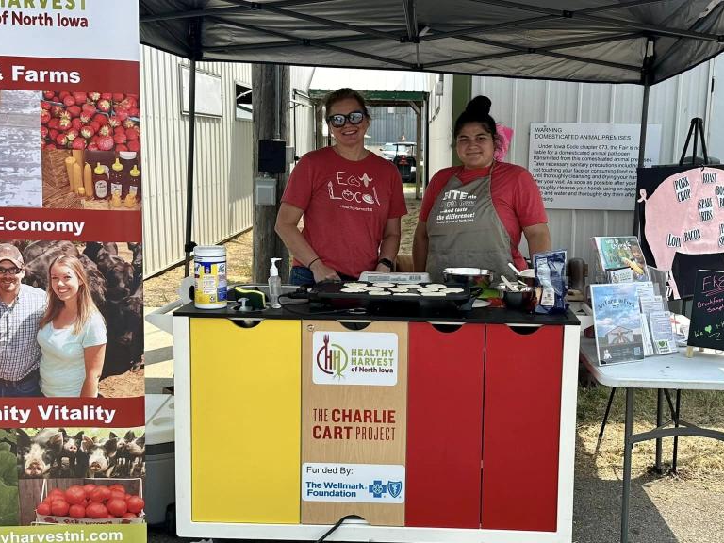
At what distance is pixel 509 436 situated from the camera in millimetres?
2565

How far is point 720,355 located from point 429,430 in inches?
45.9

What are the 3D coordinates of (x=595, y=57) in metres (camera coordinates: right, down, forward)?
(1.37, -1.25, 4.28)

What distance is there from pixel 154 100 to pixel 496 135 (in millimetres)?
5355

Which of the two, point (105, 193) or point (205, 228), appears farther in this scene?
point (205, 228)

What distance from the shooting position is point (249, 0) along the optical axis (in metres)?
3.47

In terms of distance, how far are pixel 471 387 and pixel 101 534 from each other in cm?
132

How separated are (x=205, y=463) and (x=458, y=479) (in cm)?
92

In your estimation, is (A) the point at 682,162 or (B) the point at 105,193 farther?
(A) the point at 682,162

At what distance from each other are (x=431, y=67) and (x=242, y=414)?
9.05 ft

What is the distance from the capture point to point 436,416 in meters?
2.56

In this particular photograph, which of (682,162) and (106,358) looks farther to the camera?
(682,162)

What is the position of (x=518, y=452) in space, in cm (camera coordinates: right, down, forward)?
(55, 64, 257)

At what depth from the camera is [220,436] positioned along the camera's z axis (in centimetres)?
258

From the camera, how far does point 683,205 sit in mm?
4612

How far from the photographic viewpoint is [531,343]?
8.31ft

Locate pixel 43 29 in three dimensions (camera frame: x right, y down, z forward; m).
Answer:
(-0.91, -0.69, 2.01)

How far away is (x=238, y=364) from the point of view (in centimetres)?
255

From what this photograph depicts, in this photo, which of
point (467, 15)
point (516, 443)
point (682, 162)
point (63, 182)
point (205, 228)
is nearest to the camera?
point (63, 182)

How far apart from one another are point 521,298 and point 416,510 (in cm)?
86

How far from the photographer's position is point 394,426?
8.42 feet

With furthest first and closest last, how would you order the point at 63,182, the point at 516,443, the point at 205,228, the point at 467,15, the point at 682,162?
the point at 205,228, the point at 682,162, the point at 467,15, the point at 516,443, the point at 63,182

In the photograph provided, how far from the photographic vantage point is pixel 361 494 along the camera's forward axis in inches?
102
